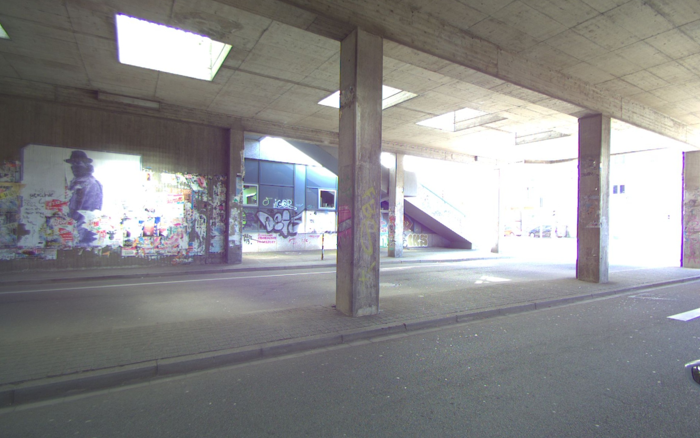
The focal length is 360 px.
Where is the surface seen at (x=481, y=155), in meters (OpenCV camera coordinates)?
(6.84, -3.19, 18.78)

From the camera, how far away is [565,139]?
1488 cm

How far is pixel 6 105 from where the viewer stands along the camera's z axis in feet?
31.2

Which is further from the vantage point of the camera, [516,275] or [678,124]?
[678,124]

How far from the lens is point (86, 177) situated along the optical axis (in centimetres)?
1039

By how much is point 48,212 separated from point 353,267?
9626 millimetres

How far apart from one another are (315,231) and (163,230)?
7793mm

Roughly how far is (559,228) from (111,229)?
4873 cm

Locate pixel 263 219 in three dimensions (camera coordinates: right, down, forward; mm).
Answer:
(-3953, -2, 16565)

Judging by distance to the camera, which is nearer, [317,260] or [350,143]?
[350,143]

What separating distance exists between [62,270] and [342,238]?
8616mm

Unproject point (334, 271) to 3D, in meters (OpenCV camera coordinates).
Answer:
(-0.25, 0.79, 5.58)

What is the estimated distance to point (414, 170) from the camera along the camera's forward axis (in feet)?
69.2

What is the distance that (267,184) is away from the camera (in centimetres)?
1666

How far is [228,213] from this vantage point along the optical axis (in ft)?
40.1

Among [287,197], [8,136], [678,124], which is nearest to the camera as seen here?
[8,136]

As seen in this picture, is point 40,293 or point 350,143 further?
point 40,293

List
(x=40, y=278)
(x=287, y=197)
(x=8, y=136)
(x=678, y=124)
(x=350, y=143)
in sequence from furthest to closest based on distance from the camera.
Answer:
(x=287, y=197) → (x=678, y=124) → (x=8, y=136) → (x=40, y=278) → (x=350, y=143)

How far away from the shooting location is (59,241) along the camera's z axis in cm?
1008

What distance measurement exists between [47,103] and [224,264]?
632 centimetres

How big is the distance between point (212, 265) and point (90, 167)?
432cm

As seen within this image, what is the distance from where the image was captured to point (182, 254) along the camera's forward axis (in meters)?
11.7

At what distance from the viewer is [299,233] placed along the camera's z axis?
692 inches
